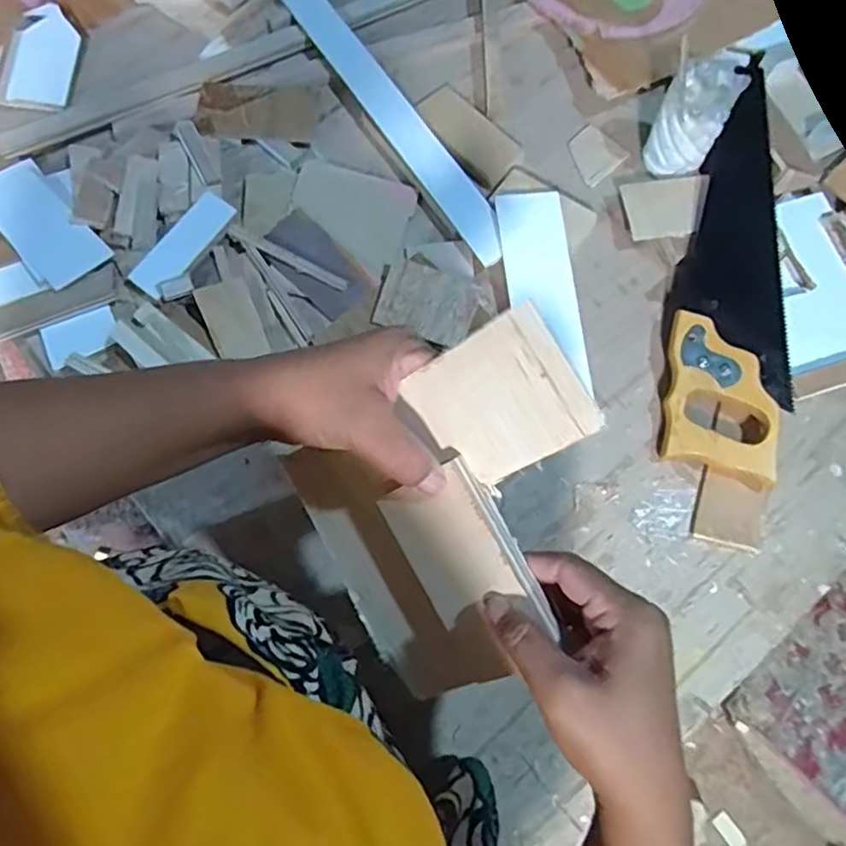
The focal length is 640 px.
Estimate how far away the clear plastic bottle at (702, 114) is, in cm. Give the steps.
Edge pixels: (727, 50), (656, 177)
Real size ≈ 14.5 cm
Size in the image = √((727 − 656)² + (177 − 50)²) = 145 px
Depth = focal length × real size ÷ size in the image = 640 × 14.5 ÷ 145 = 64.0 cm
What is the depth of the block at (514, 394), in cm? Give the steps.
Edge pixels: (436, 444), (568, 361)
Real size ≈ 7.7 cm
Size in the image = √((568 − 436)² + (444 − 361)²) = 156 px
Depth = focal length × real size ÷ size in the image = 640 × 7.7 ÷ 156 = 31.6 cm
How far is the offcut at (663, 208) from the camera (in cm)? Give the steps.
Edge pixels: (618, 190), (706, 190)
Real size ≈ 8.8 cm
Size in the image = 706 − 618 = 88 px
Depth = focal length × real size ÷ size in the image = 640 × 8.8 ÷ 88 = 64.0 cm
